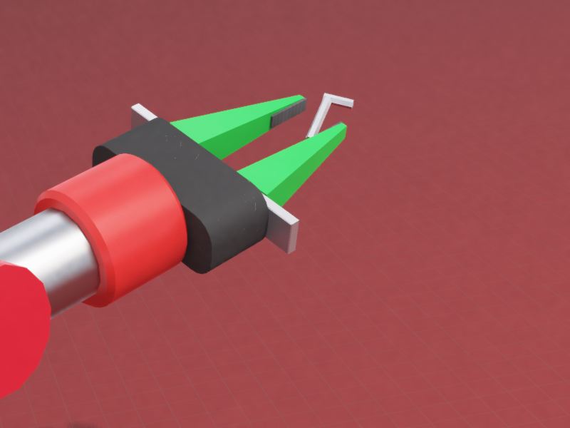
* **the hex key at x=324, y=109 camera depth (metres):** 0.77
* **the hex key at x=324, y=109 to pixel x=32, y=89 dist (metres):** 1.49
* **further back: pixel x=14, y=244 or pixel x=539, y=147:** pixel x=539, y=147
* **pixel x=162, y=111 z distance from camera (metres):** 2.04
